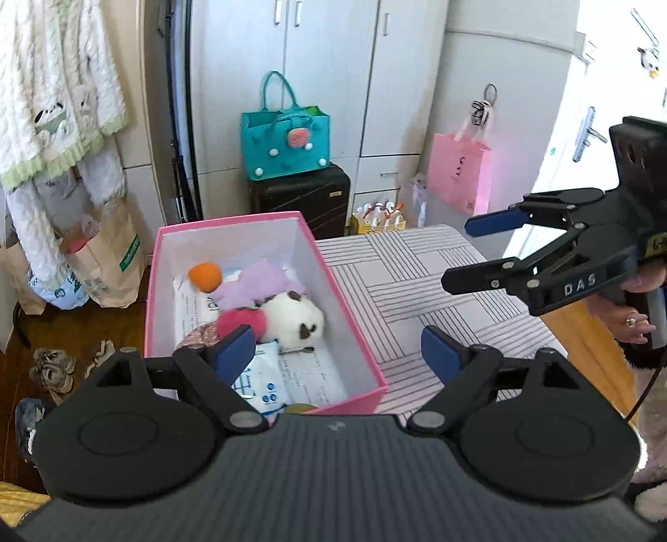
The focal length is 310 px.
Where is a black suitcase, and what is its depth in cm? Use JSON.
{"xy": [320, 194], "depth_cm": 107.1}
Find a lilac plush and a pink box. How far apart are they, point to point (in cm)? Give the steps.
Lilac plush: pixel (260, 281), depth ≈ 39.3 cm
Pink box: pixel (237, 242), depth ≈ 43.0 cm
Difference across the image ≈ 6.8 cm
Depth difference = 43.0 − 39.3 = 3.7 cm
Straight-line distance = √(difference across the image² + depth difference²) = √(6.8² + 3.7²) = 7.7 cm
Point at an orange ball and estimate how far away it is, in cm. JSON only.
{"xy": [204, 275], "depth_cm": 39.7}
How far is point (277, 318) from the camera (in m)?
0.345
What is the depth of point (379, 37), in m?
0.974
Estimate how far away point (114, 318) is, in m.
1.075
